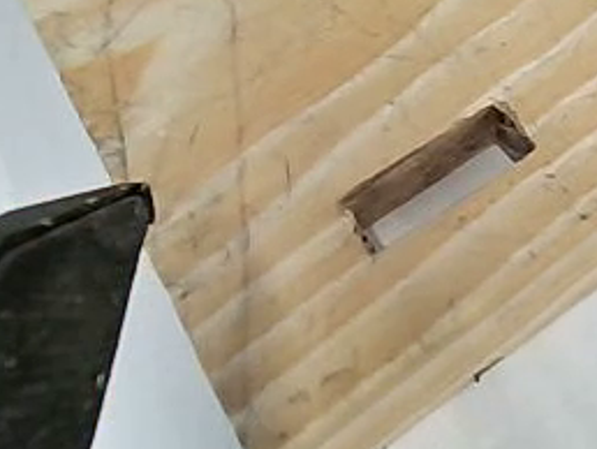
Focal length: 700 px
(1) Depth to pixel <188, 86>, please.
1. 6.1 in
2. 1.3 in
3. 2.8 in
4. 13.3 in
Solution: 1
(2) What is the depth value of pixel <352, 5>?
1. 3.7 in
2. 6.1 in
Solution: 2
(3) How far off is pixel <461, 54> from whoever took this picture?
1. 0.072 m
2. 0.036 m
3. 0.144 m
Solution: 3
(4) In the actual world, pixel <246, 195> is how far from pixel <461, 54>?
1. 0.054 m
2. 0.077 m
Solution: 1
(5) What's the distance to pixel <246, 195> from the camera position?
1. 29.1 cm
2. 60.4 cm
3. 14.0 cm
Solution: 3
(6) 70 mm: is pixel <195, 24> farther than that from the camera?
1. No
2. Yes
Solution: 2
